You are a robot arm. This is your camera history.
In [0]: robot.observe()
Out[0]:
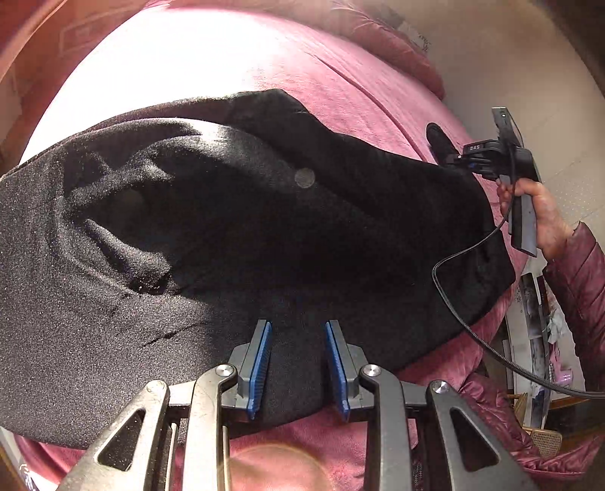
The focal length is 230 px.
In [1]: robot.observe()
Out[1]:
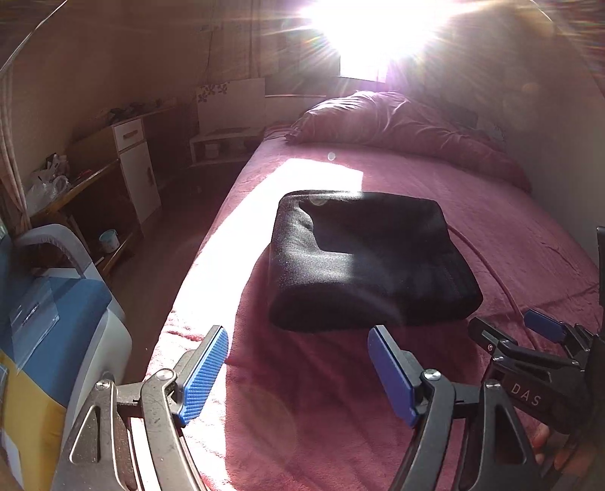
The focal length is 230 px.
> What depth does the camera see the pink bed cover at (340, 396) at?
233 mm
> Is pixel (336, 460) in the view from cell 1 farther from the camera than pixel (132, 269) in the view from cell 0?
yes
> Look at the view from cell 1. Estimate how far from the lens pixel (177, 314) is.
312 mm
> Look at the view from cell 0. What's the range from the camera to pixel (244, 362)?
89 mm
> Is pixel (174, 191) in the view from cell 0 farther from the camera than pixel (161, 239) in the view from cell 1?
no
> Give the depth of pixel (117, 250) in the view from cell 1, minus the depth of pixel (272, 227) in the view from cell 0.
842 mm
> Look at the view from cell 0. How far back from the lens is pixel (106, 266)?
117 mm
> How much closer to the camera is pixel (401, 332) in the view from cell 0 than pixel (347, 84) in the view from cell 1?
1385 mm
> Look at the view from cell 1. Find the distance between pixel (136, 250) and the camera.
1165 mm
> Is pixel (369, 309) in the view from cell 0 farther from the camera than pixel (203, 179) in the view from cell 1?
no
